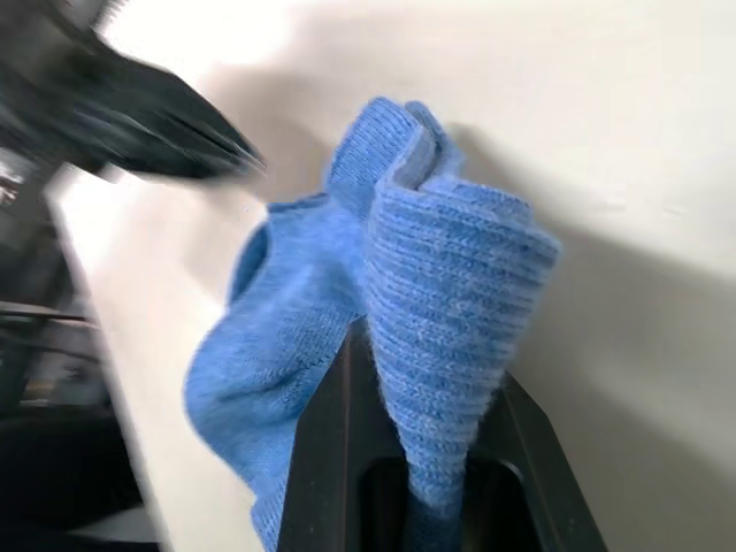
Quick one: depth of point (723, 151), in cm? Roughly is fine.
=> 8
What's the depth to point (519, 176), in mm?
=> 108
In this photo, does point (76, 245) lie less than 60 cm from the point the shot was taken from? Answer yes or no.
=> yes
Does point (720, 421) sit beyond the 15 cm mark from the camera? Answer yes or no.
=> no
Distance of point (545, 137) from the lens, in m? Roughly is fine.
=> 0.11
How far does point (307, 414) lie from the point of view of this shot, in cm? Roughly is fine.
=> 6
